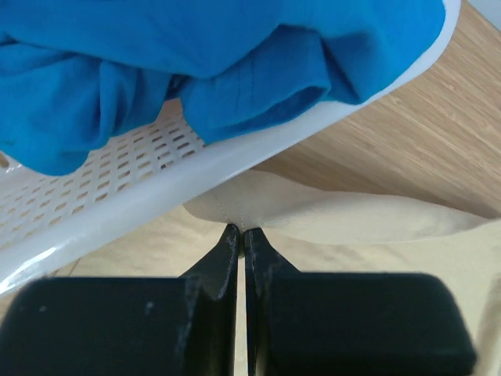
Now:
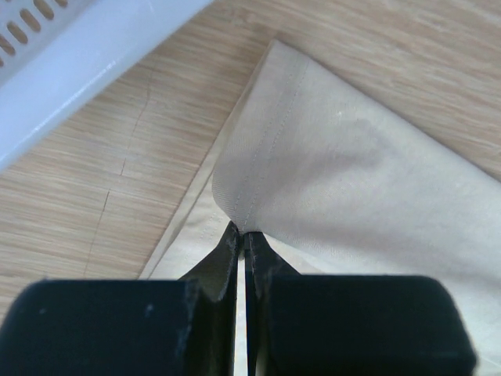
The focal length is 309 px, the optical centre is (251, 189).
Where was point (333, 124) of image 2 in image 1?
hidden
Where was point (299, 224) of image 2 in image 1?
hidden
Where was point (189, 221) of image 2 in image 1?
hidden
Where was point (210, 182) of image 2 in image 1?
hidden
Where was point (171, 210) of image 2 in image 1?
hidden
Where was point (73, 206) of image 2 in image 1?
out of view
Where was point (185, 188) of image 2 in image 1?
hidden
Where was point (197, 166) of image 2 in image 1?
hidden
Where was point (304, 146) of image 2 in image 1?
hidden
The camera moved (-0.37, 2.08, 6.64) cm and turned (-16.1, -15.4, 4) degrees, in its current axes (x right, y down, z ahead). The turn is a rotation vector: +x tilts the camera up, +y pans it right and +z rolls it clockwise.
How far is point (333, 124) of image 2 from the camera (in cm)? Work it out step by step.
Match in image 1: hidden, so can't triangulate
Depth: about 17.8 cm
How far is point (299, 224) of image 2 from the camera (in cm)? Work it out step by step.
Match in image 1: hidden, so can't triangulate
Depth: about 19.6 cm
